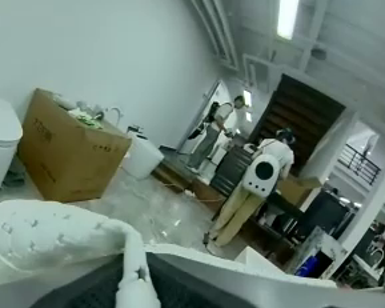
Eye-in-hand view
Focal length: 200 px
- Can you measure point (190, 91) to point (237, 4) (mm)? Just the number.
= 1777
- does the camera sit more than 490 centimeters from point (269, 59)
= No.
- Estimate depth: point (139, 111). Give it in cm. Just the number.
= 282.6
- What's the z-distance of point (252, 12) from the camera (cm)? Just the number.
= 266.5
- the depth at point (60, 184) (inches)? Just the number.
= 45.9
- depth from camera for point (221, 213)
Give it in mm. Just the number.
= 2384
